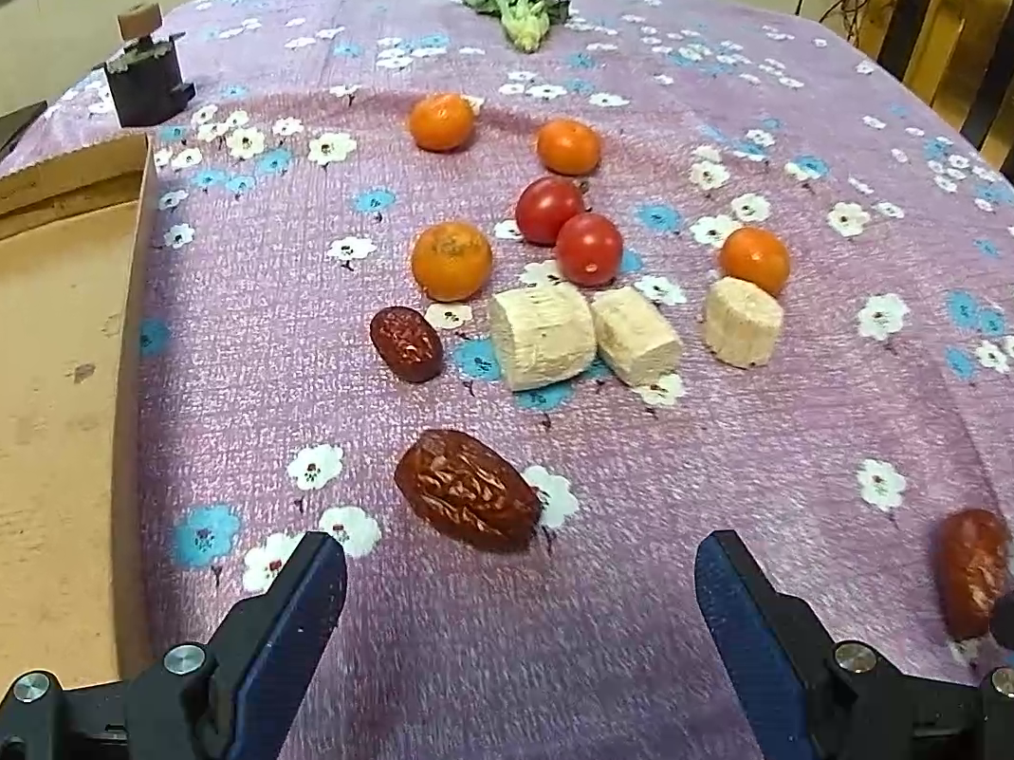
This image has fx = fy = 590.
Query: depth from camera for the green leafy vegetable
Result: Somewhere near 0.450 m.
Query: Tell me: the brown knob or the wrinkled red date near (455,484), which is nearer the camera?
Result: The wrinkled red date, by the look of it.
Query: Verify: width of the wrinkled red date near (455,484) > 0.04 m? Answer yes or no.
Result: no
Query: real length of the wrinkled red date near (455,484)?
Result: About 0.043 m.
